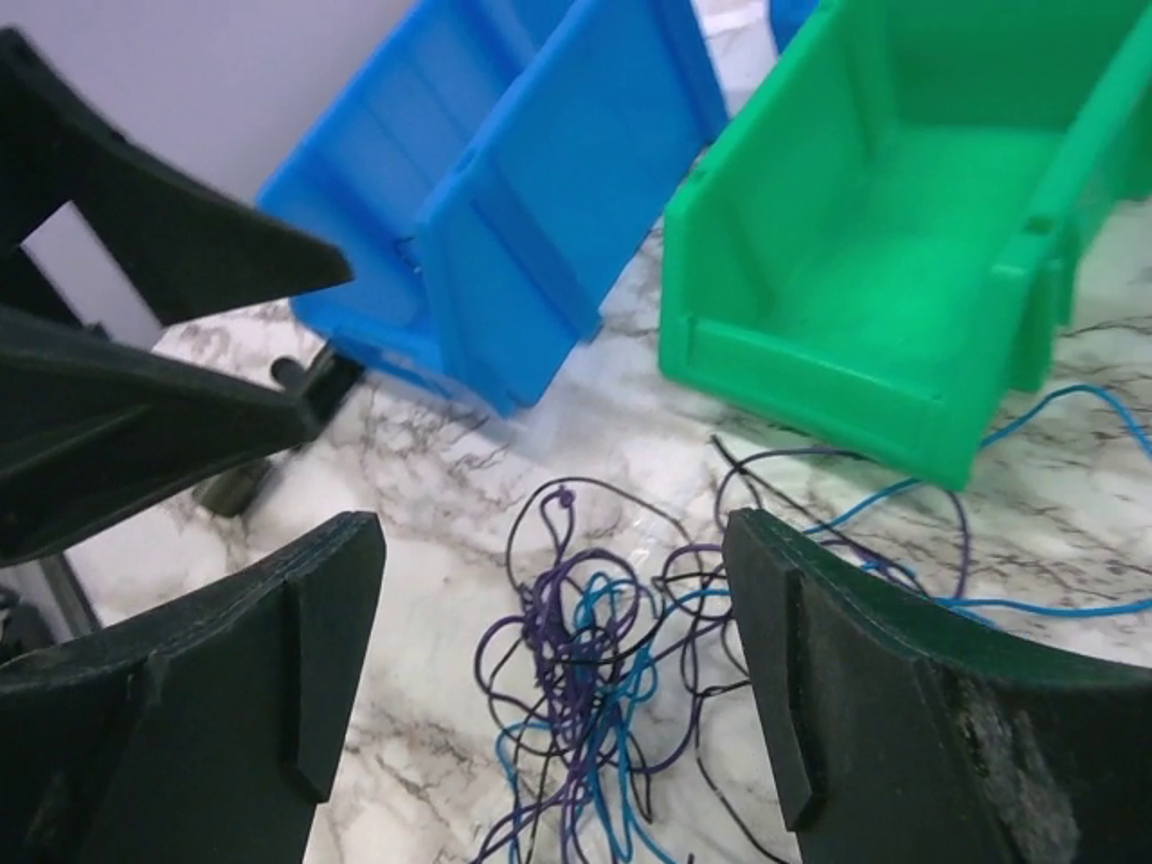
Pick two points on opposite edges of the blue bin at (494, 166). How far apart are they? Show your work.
Real span ≈ 17.5 cm
Edge pixels: (371, 58), (622, 265)
Apparent span = √((622 - 371)² + (265 - 58)²) = 325 px
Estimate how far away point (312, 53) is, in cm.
66.6
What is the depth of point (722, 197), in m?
0.257
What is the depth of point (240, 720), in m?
0.090
